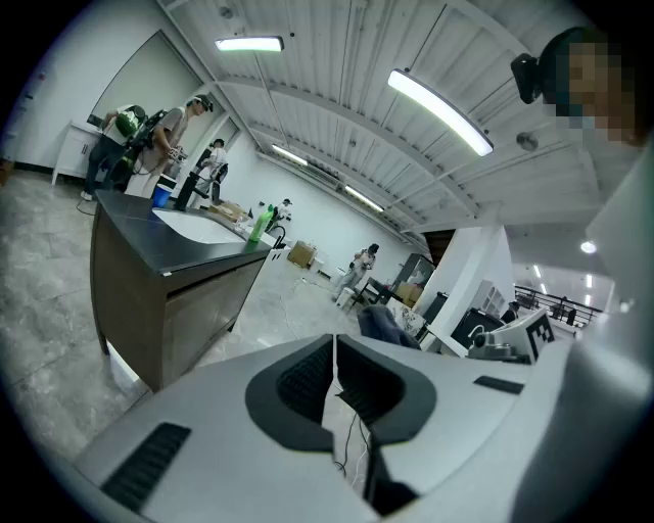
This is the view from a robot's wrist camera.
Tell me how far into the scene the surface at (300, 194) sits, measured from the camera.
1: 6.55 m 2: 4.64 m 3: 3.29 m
2
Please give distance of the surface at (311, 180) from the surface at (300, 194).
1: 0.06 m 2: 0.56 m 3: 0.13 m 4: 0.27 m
2
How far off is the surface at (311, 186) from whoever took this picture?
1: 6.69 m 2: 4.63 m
2
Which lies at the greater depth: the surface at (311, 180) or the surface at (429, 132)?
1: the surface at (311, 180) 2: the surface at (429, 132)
1
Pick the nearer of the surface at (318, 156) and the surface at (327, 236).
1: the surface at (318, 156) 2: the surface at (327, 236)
1
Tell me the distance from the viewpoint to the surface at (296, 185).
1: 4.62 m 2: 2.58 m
1
